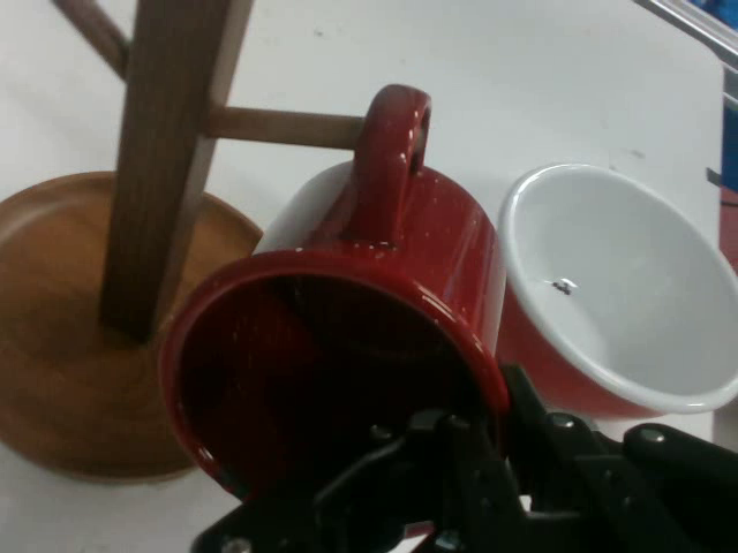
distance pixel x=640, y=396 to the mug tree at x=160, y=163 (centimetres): 22.6
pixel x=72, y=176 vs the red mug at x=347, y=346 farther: pixel x=72, y=176
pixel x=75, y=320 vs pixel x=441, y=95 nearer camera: pixel x=75, y=320
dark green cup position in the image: Dark green cup not visible
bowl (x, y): x=623, y=300
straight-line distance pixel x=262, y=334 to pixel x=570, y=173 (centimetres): 24.2
